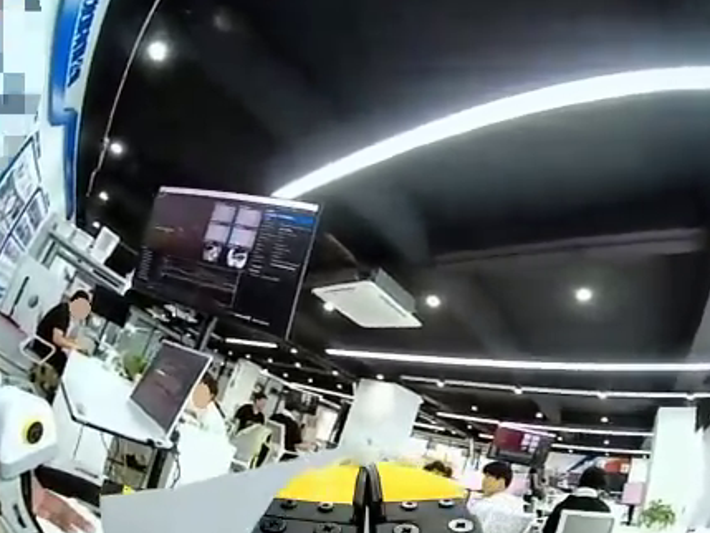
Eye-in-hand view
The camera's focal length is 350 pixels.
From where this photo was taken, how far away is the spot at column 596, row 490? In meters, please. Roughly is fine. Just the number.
1.6
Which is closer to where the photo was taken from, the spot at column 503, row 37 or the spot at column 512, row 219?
spot at column 503, row 37
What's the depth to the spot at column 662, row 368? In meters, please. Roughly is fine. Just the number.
2.6
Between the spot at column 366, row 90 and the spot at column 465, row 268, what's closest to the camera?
spot at column 366, row 90
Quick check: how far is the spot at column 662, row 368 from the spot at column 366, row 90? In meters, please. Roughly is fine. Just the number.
4.1
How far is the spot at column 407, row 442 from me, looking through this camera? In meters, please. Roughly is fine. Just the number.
5.0
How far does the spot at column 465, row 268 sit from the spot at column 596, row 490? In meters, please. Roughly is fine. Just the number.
2.4
